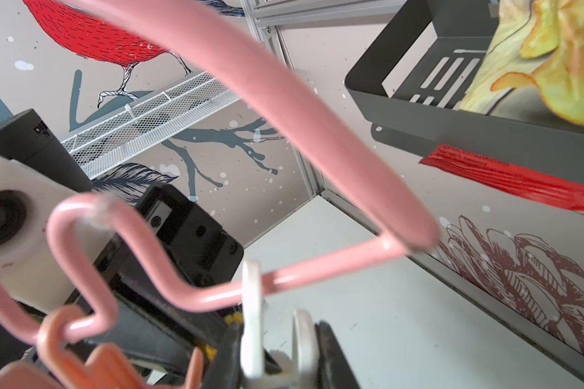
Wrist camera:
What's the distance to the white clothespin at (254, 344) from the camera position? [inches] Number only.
3

